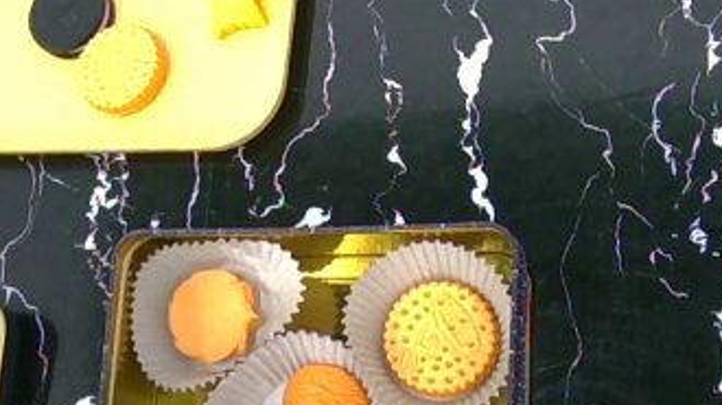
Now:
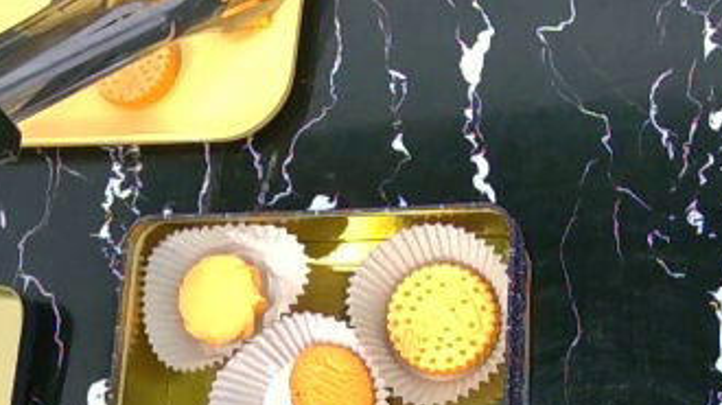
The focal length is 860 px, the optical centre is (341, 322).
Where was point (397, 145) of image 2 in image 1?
[392, 157]
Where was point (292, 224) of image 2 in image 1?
[286, 240]
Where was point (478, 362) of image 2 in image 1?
[477, 383]
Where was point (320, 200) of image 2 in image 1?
[314, 213]
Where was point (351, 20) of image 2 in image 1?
[345, 27]
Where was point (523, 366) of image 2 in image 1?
[525, 389]
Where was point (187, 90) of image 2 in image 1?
[175, 97]
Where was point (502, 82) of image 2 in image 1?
[500, 93]
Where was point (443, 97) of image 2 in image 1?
[440, 108]
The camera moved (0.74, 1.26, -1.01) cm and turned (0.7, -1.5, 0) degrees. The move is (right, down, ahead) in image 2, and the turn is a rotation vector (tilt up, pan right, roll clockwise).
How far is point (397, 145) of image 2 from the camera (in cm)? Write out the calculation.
In image 1: (392, 157)
Lens distortion: small
Without the rotation = (392, 157) rotated by (-0.7, 1.5, 0) degrees = (414, 168)
Shift in y = 168 − 145 = 23 px
Pixels from centre = 168 − 322 = -154 px
Depth = (focal length × move down − pixels from centre × move ahead) / shift = (860 × 1.26 − (-154) × (-1.01)) / 23 = (1083.6 − 155.54) / 23 = 928.06 / 23 = 40.4 cm
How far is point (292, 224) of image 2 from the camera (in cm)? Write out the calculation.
In image 1: (286, 240)
Lens distortion: small
Without the rotation = (286, 240) rotated by (-0.7, 1.5, 0) degrees = (309, 251)
Shift in y = 251 − 224 = 27 px
Pixels from centre = 251 − 322 = -71 px
Depth = (focal length × move down − pixels from centre × move ahead) / shift = (860 × 1.26 − (-71) × (-1.01)) / 27 = (1083.6 − 71.71) / 27 = 1011.89 / 27 = 37.5 cm
